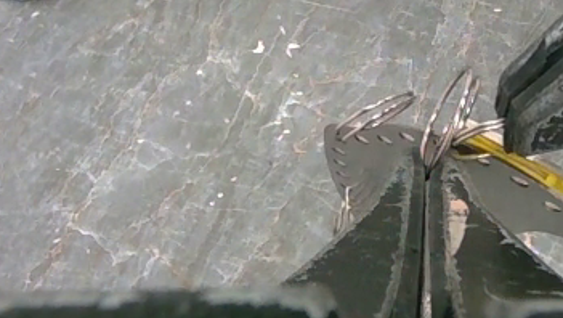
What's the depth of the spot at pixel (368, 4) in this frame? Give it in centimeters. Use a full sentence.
From the lens, the spot at pixel (368, 4) is about 52.9 cm away.
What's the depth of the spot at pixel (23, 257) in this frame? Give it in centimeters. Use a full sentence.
From the lens, the spot at pixel (23, 257) is about 48.1 cm away.
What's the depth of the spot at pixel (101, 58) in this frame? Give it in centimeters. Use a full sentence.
From the lens, the spot at pixel (101, 58) is about 54.3 cm away.
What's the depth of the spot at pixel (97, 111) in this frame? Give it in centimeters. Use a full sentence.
From the lens, the spot at pixel (97, 111) is about 52.2 cm away.
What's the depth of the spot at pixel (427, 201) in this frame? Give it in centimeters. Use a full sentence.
From the lens, the spot at pixel (427, 201) is about 10.9 cm away.
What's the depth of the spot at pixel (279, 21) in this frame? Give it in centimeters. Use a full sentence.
From the lens, the spot at pixel (279, 21) is about 53.4 cm away.
